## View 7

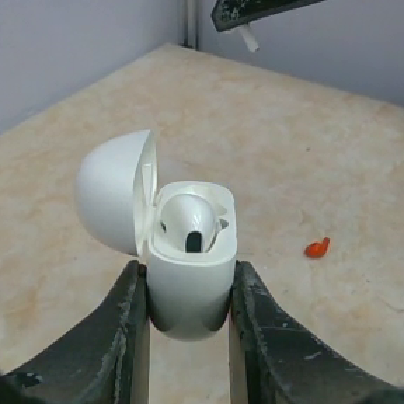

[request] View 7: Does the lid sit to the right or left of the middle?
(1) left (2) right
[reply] 1
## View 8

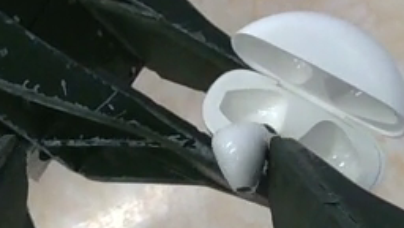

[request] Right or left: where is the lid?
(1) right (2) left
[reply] 1
